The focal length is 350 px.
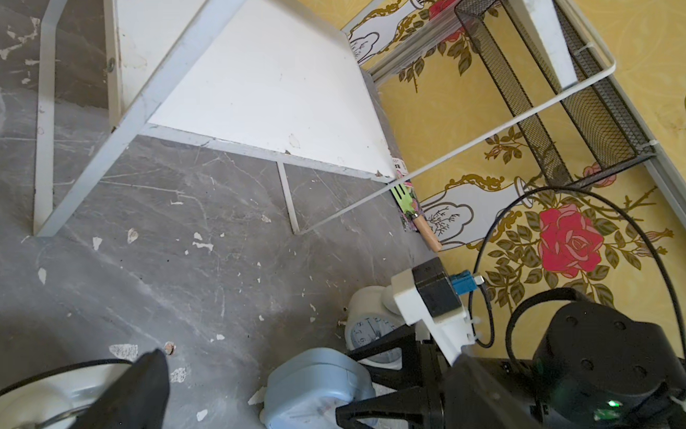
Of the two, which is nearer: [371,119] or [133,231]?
[133,231]

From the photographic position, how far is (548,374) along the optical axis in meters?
0.266

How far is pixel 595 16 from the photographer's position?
73.4cm

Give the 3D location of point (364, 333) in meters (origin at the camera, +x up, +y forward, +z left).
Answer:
(-0.133, 0.453, -0.022)

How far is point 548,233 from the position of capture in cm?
77.6

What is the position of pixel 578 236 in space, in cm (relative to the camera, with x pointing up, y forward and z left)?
(-3.4, 75.0, -44.9)

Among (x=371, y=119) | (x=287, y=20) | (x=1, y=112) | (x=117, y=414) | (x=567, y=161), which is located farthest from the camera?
(x=567, y=161)

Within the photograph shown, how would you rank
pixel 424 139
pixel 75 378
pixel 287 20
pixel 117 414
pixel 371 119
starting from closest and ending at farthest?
pixel 117 414 < pixel 75 378 < pixel 287 20 < pixel 371 119 < pixel 424 139

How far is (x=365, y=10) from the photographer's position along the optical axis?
41.7 cm

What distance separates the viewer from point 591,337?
256 mm

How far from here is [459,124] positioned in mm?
878

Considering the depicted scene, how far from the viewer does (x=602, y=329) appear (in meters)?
0.258

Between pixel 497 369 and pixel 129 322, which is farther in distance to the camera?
pixel 497 369

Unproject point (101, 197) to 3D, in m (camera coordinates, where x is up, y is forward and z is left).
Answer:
(0.014, 0.285, 0.214)

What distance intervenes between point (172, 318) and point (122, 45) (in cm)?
22.1

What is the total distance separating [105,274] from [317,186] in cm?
33.4

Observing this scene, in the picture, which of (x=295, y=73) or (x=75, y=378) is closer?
(x=75, y=378)

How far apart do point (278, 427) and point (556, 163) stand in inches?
27.72

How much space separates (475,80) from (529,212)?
31.1 cm

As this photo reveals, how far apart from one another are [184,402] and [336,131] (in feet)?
0.827

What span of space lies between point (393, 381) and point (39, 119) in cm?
37.1

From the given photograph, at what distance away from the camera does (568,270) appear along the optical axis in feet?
2.490

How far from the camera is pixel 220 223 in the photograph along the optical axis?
14.89 inches
